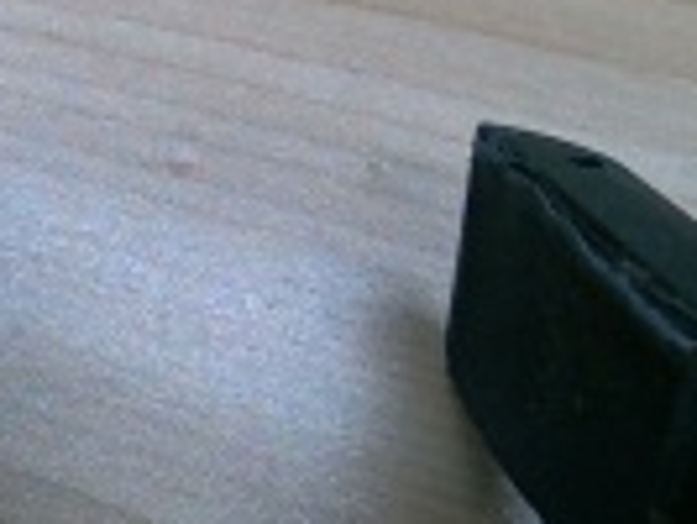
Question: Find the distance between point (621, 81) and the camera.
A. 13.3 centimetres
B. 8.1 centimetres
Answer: A

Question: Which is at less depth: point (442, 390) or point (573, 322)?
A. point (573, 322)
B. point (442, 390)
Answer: A

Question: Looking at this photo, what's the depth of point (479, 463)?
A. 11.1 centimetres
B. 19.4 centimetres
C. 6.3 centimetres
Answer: A

